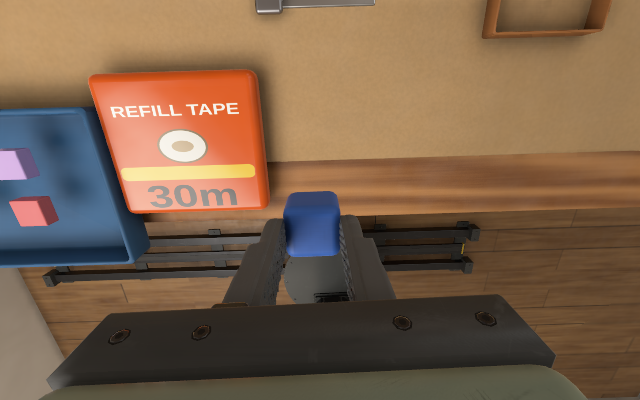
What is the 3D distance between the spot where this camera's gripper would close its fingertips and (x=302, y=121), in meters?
0.269

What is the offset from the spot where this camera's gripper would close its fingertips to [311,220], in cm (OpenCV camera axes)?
(0.0, -0.7, -0.7)

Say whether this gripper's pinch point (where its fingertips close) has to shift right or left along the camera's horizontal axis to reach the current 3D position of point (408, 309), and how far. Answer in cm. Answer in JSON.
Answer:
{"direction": "right", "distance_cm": 2.8}

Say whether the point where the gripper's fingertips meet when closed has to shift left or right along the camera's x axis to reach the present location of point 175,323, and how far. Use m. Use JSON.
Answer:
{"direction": "left", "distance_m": 0.034}

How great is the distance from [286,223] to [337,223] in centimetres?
3.0

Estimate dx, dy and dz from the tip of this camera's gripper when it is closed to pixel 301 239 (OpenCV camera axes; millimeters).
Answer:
(-7, 5, -3)

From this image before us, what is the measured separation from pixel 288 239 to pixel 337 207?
0.117ft

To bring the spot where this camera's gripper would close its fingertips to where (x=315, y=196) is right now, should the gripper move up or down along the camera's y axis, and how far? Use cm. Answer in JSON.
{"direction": "up", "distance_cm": 2.1}

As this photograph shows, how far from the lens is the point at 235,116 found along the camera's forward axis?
358 millimetres

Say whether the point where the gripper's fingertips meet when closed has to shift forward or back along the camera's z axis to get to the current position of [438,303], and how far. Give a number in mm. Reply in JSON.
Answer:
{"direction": "back", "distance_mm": 91}

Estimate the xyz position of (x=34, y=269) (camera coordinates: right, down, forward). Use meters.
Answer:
(-1.512, 0.368, 1.401)

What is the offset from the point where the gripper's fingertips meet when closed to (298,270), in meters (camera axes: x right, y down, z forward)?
(-0.088, 0.284, 0.975)

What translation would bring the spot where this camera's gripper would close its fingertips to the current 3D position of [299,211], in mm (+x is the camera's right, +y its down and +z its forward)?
(-7, -12, -8)

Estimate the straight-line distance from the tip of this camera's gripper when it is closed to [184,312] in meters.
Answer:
0.096

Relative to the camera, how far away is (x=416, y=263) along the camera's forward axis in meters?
1.373

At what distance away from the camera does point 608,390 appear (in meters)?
1.805

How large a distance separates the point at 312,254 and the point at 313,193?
1.58 inches

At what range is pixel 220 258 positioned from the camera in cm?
136.0

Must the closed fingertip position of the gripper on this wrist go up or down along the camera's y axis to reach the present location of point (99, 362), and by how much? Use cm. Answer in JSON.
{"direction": "down", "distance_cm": 1.8}

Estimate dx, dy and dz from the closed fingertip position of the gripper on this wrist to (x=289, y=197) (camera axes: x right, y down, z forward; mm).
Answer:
(-16, -21, 12)
